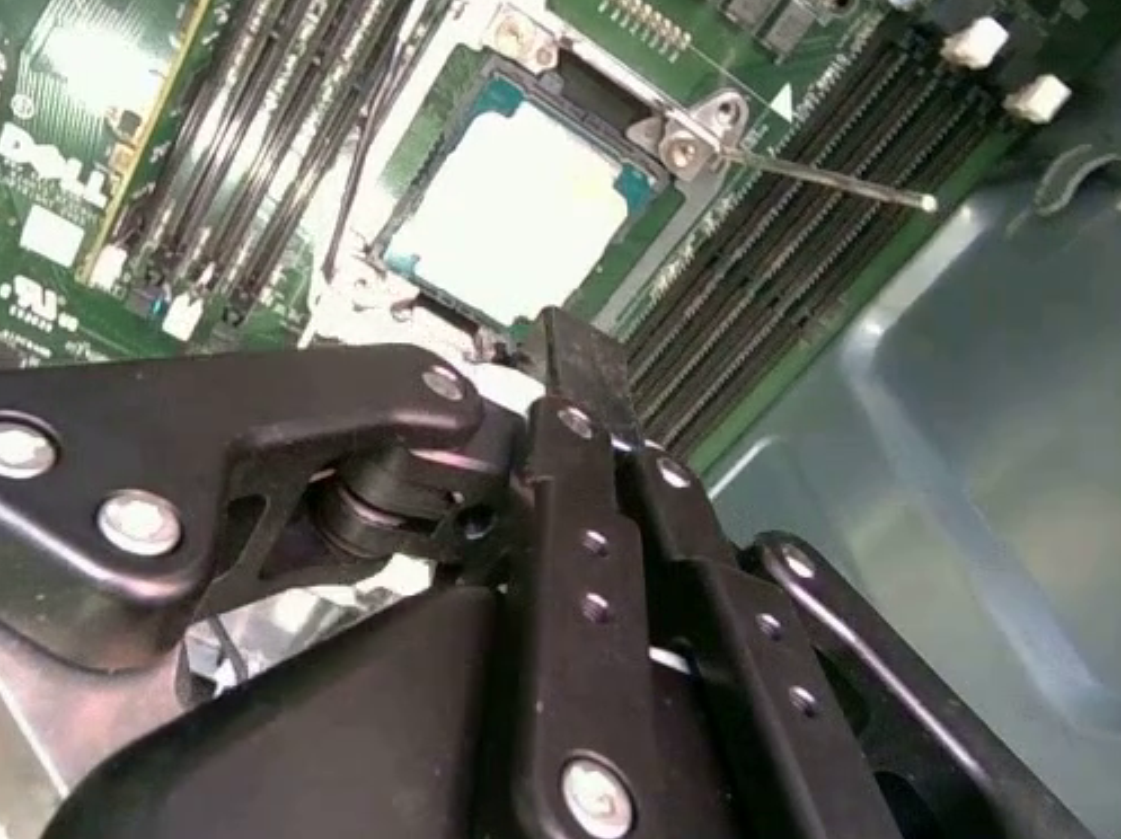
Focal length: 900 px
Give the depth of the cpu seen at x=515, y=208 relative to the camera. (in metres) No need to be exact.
0.21 m, roughly.
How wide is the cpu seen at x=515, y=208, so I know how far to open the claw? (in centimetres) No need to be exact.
4 cm or so.
